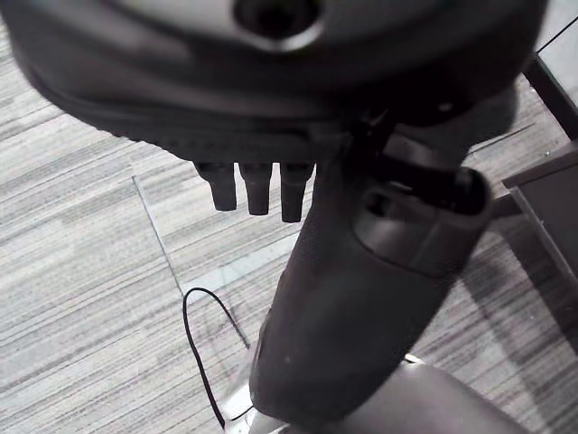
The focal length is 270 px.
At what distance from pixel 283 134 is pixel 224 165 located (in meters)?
0.048

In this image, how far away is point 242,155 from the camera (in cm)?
7.5

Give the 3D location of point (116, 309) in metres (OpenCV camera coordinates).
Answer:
(-0.371, 0.178, 0.576)

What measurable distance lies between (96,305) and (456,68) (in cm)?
71.8

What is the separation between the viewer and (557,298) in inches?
24.19

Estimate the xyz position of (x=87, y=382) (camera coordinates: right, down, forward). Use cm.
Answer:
(-41.2, 31.7, 54.5)

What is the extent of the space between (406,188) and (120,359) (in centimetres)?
68.5

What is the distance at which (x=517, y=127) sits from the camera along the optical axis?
708mm

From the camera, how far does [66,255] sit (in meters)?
0.594

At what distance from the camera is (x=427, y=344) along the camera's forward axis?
0.586 meters

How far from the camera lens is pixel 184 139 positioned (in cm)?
6.5

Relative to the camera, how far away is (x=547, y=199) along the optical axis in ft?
1.239

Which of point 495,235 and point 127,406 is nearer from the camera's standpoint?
point 127,406

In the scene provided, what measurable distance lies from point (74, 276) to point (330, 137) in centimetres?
71.9

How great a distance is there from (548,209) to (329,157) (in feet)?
1.561

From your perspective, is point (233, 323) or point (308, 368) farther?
point (233, 323)

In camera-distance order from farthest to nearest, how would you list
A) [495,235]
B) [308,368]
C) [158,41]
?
1. [495,235]
2. [308,368]
3. [158,41]

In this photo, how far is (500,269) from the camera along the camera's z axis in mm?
623

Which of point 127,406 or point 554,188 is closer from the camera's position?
point 554,188

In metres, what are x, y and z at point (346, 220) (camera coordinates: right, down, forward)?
(0.013, -0.001, 0.062)

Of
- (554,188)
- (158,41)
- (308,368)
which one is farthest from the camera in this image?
(554,188)

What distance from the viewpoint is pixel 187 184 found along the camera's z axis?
0.637 metres

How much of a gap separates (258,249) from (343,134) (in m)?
0.560
